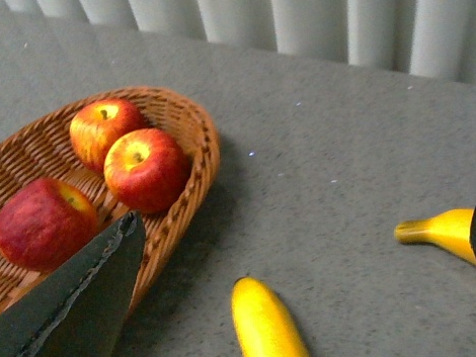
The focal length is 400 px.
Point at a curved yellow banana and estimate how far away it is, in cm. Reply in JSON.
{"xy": [271, 342], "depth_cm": 24.4}
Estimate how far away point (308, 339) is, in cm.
27.8
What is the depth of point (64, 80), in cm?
65.7
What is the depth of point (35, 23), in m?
0.919
